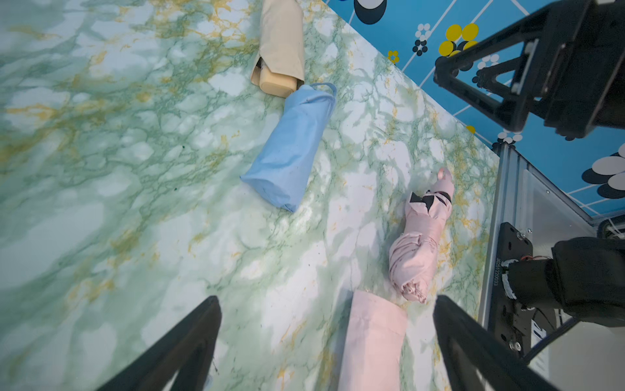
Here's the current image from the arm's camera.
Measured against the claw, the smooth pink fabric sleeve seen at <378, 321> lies right.
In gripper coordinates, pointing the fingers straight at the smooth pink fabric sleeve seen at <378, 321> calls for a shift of 2.4 inches to the right and 5.7 inches down.
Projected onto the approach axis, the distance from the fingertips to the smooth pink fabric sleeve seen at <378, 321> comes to 3.4 inches.
